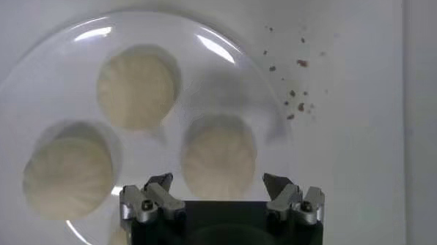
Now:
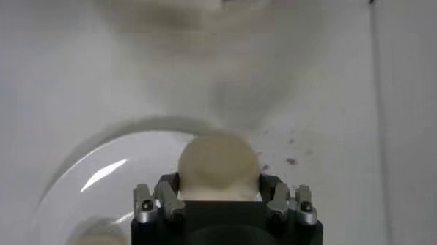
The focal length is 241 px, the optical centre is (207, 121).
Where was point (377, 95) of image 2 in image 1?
out of view
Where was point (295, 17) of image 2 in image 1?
out of view
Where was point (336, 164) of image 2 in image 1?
[376, 60]
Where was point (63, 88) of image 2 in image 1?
out of view
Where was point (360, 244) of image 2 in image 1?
[399, 153]
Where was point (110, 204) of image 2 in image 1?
[94, 100]
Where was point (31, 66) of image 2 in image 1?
out of view
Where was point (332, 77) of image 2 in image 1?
out of view
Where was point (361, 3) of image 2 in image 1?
out of view
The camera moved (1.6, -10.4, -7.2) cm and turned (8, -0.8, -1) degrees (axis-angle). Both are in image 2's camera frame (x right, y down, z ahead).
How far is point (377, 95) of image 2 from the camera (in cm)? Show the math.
In image 1: out of view, so can't triangulate
Depth ≈ 41.5 cm
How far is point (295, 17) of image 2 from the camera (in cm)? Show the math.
In image 1: out of view, so can't triangulate
Depth ≈ 42.5 cm
